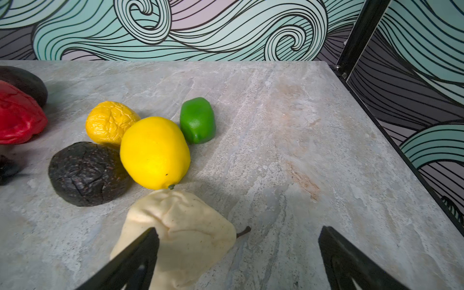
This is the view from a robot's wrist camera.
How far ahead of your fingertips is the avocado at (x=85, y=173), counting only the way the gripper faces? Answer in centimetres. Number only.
5.9

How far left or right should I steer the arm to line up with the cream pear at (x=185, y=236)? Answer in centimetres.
left 3.4

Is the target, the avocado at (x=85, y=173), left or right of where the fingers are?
left

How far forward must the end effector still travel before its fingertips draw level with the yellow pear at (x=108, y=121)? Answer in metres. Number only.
0.122

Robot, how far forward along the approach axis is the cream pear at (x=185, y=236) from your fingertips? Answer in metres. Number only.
0.010

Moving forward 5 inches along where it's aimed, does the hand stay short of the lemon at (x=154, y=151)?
Nope.

